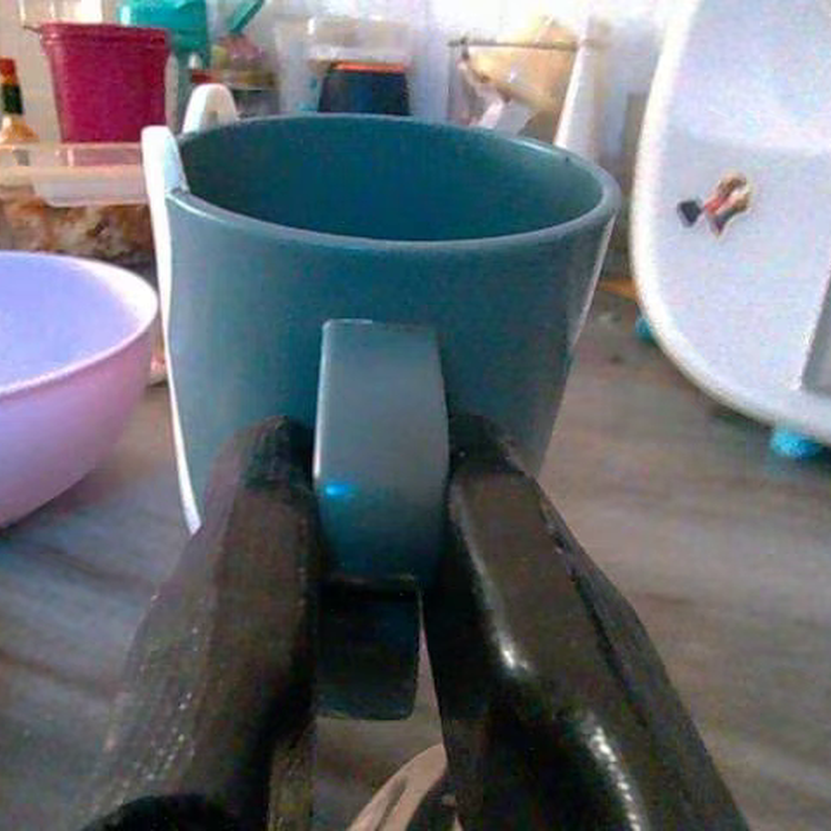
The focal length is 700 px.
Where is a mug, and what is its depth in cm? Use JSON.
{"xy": [376, 276], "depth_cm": 8.8}
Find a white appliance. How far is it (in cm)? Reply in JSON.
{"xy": [753, 165], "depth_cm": 27.1}
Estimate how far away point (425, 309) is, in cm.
9.0
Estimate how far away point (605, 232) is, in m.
0.109
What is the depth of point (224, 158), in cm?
14.7
